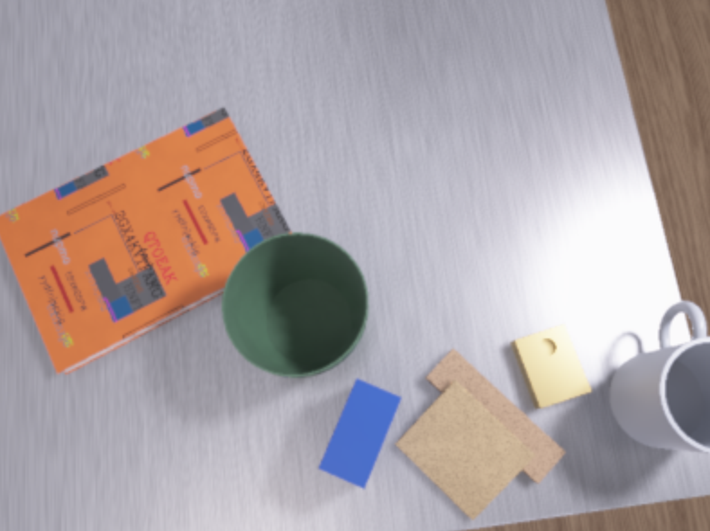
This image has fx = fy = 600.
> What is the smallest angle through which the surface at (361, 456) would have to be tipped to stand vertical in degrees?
90
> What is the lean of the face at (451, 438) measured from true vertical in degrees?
77
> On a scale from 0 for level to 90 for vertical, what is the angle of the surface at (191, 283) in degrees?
0
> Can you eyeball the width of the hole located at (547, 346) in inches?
0.6
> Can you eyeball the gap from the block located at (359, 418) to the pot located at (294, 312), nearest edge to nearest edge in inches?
0.7
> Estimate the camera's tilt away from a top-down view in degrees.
14
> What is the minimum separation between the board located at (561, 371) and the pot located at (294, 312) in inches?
5.5
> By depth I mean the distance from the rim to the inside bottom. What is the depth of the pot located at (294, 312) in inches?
3.7
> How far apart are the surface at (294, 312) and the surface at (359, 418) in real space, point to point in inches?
5.3
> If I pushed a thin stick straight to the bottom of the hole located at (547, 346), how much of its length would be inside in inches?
0.3
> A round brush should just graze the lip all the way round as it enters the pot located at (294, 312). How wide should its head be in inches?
4.5
